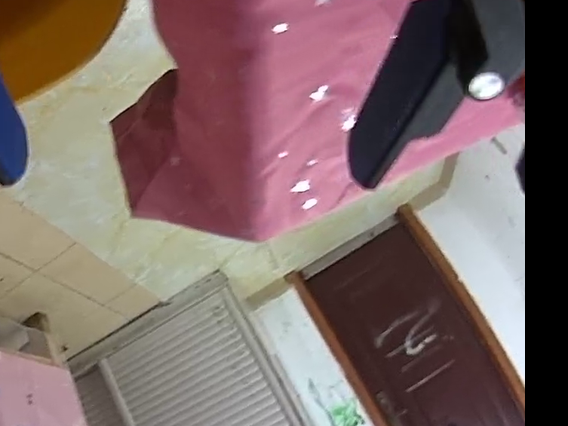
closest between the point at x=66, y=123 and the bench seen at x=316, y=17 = the bench seen at x=316, y=17
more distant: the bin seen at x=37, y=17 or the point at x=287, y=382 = the point at x=287, y=382
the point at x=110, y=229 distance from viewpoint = 1.5 meters
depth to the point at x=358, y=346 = 2.6 meters
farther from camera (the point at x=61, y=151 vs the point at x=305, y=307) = the point at x=305, y=307
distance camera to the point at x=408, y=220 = 2.8 meters
